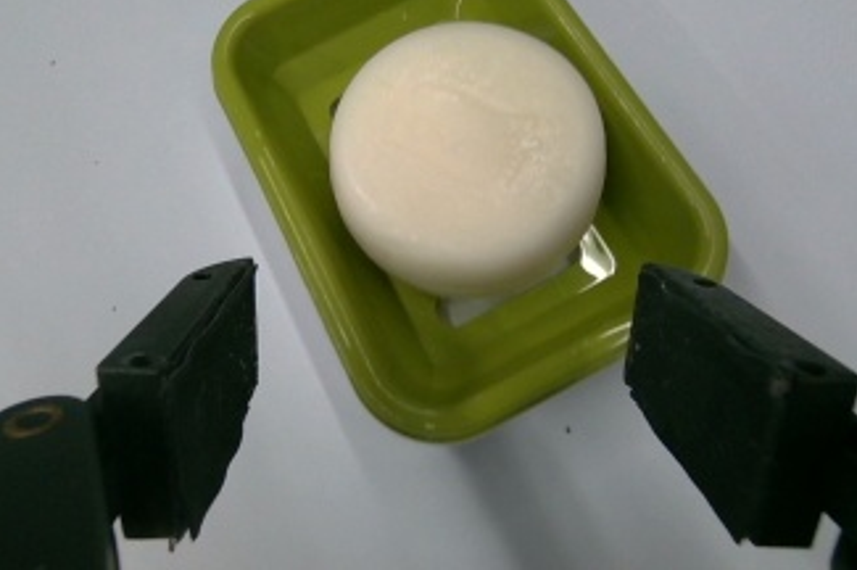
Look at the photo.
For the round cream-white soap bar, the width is 6.2 centimetres.
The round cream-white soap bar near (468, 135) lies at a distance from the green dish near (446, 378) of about 6.1 centimetres.
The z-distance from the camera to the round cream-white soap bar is 12.6 centimetres.
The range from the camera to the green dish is 14.7 centimetres.
